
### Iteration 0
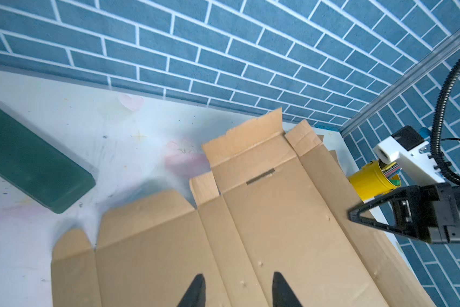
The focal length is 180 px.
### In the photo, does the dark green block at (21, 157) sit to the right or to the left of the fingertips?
Left

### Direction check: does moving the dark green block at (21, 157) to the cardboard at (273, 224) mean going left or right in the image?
Right


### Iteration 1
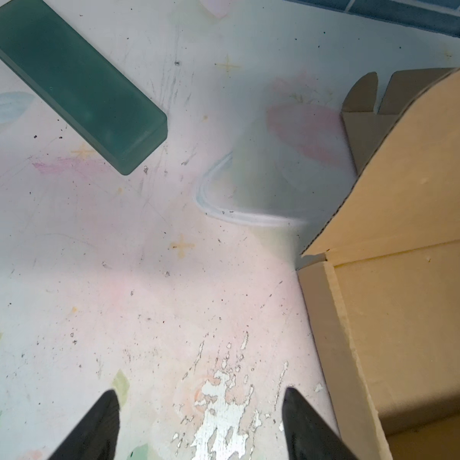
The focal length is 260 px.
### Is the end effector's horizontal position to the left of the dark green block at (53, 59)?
No

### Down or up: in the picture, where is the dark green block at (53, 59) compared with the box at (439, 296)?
Up

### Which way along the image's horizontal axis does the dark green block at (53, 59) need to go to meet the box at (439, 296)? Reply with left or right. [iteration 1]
Right


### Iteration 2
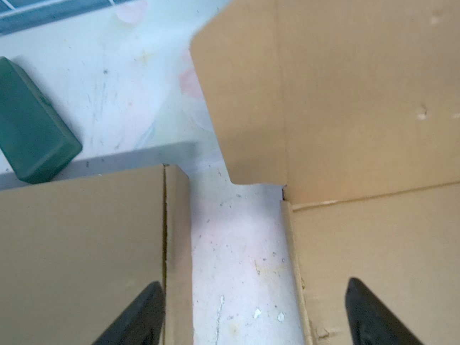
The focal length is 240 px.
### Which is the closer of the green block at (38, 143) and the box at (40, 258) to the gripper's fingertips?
The box

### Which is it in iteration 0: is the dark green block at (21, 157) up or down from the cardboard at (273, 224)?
Up

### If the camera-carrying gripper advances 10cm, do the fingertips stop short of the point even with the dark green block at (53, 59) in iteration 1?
Yes

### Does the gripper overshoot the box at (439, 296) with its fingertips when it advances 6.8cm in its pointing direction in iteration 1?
No

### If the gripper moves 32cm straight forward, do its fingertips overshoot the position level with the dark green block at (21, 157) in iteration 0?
Yes

